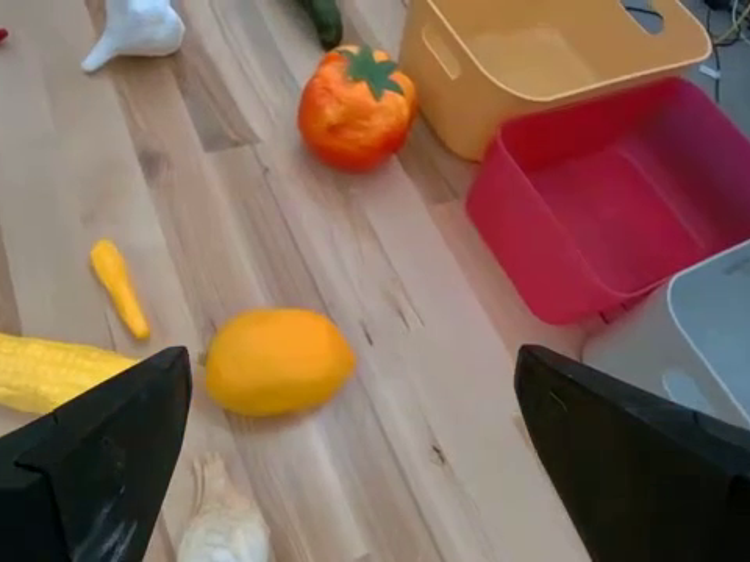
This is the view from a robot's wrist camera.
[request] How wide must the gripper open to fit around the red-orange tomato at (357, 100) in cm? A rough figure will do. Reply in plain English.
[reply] 7 cm or so.
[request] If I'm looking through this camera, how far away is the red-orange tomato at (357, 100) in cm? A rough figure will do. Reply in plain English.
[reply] Roughly 31 cm.
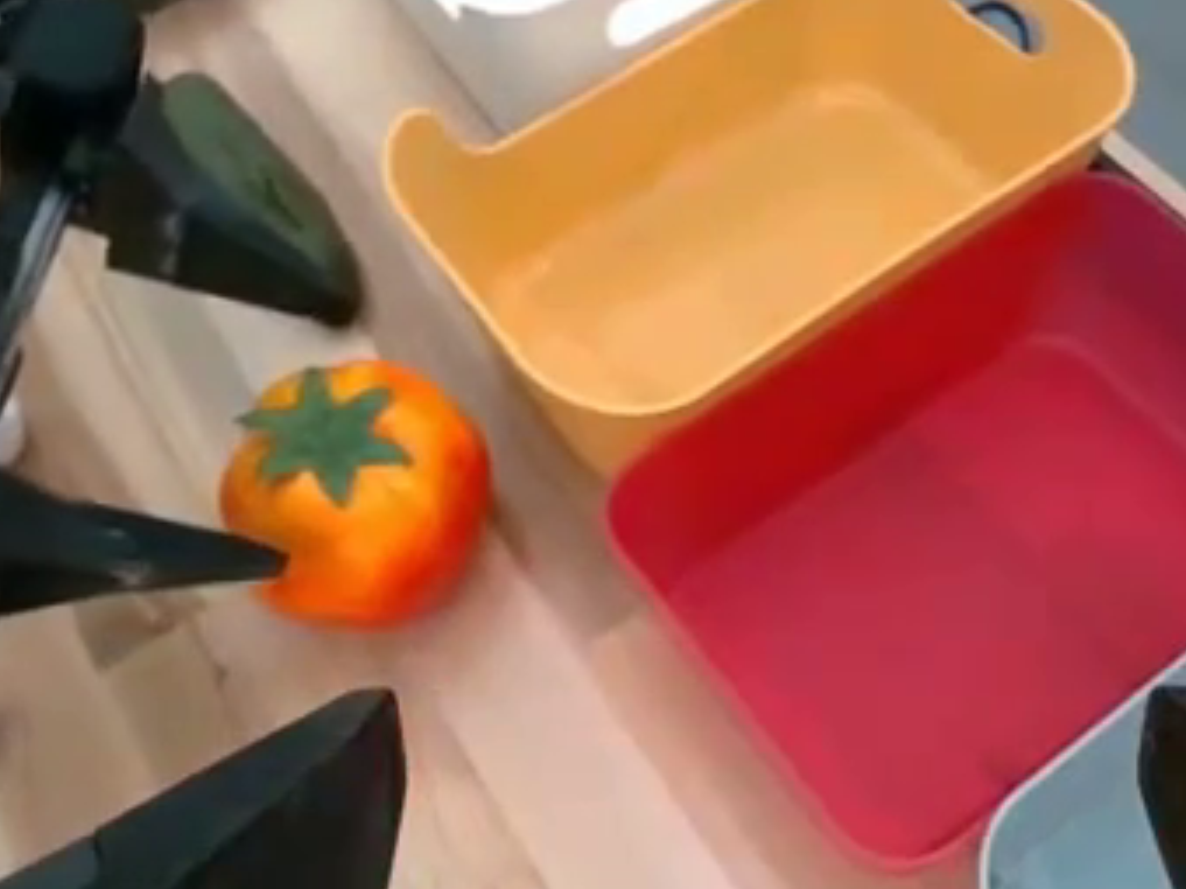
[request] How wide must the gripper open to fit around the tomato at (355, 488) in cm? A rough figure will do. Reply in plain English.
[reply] 8 cm or so.
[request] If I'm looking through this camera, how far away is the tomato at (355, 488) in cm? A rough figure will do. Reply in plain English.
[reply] Roughly 31 cm.
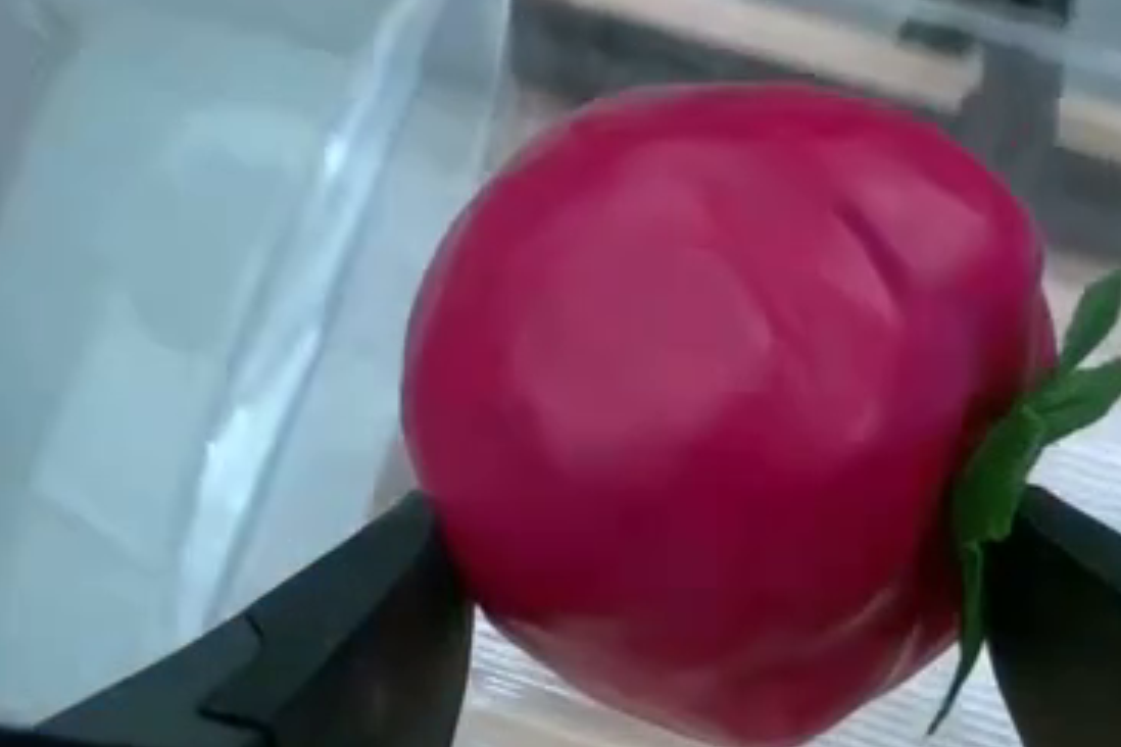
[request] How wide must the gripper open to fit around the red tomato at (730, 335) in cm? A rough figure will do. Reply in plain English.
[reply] 5 cm or so.
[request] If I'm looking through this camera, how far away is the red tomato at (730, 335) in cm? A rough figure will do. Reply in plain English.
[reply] Roughly 8 cm.
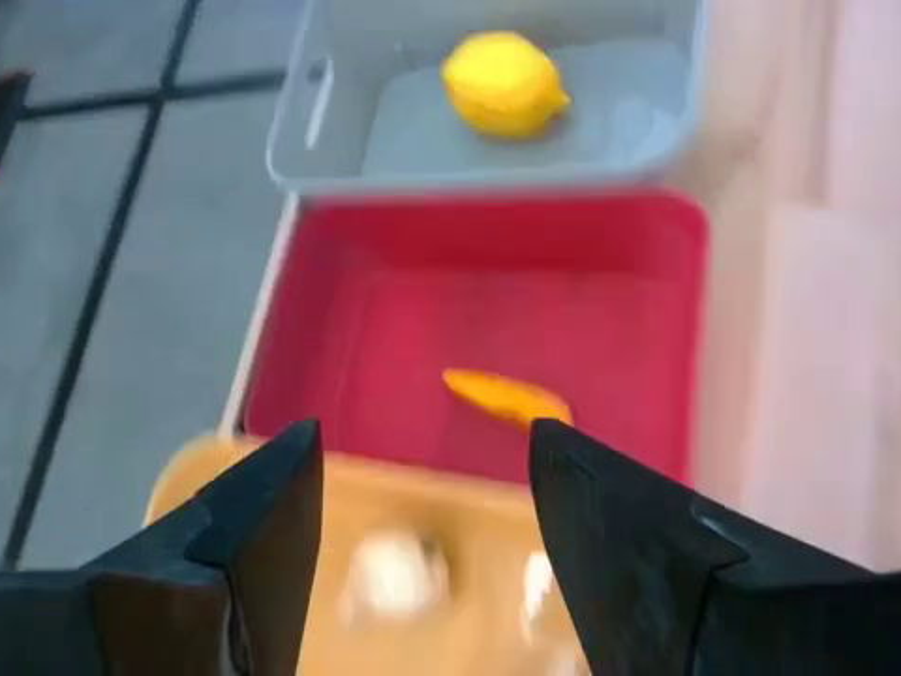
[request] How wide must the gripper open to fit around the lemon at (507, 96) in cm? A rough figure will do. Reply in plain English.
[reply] 6 cm or so.
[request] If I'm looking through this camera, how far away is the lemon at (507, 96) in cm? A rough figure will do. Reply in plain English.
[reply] Roughly 31 cm.
